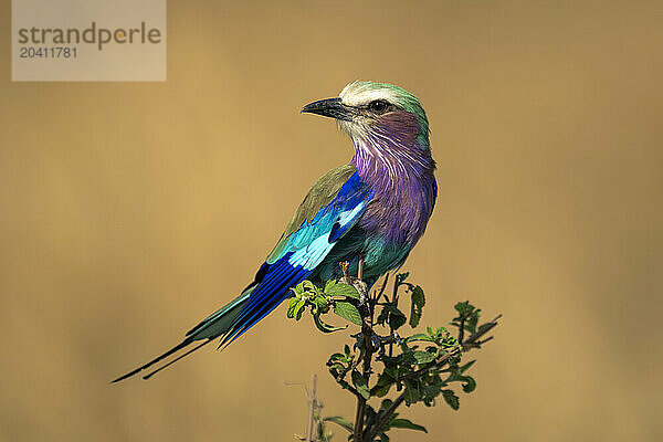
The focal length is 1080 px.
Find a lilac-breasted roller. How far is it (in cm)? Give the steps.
Pixel: (343, 210)
Endpoints: (117, 380), (424, 113)
Span in pixels = √((424 − 117)² + (380 − 113)²) = 407 px
Real span ≈ 29.0 cm
Distance = focal length × real span / span in pixels = 1080 × 29.0 / 407 = 77.0 cm
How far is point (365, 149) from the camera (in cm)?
77.4
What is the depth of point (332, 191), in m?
0.781
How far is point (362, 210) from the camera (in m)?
0.761
